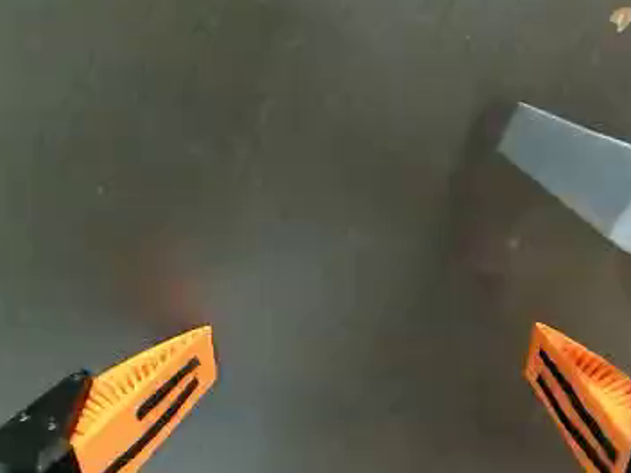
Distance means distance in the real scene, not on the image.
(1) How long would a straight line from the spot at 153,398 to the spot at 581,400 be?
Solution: Roughly 0.143 m
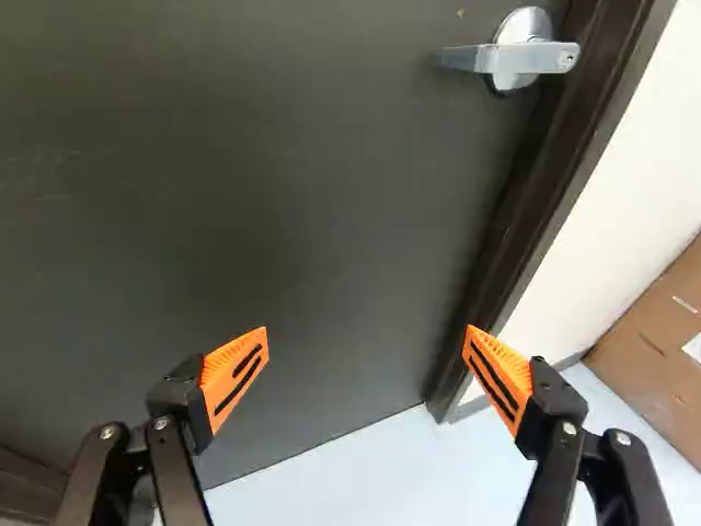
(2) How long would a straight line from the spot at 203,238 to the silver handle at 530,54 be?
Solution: Roughly 0.412 m
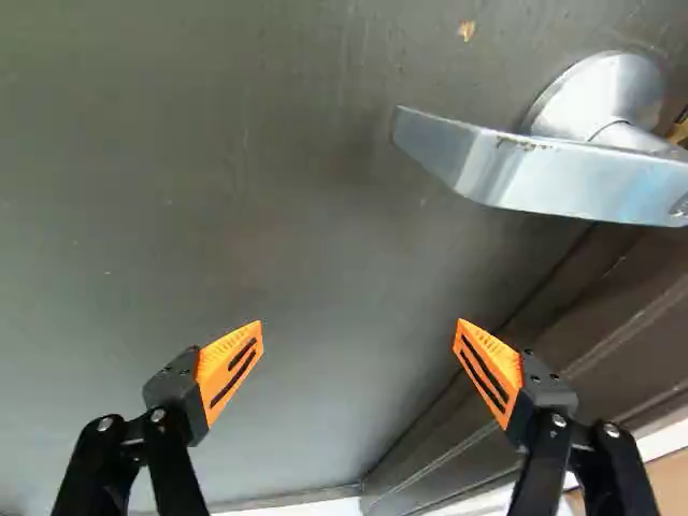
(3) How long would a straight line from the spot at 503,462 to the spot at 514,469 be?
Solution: Roughly 0.013 m
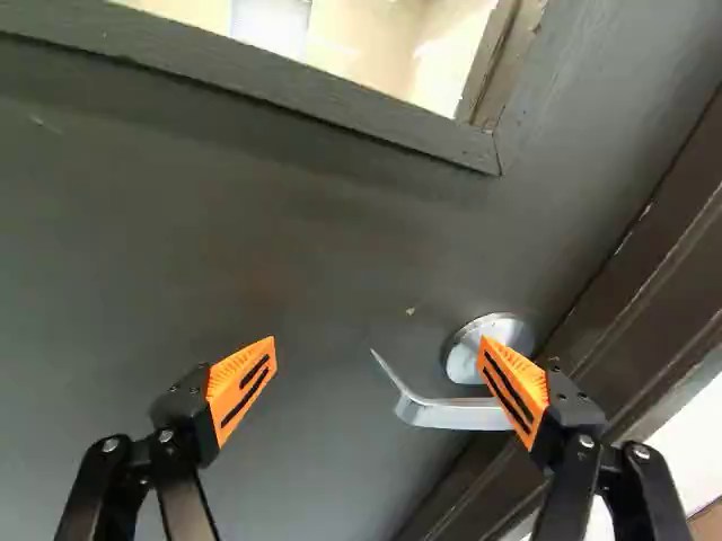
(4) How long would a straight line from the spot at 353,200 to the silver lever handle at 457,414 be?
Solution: Roughly 0.163 m
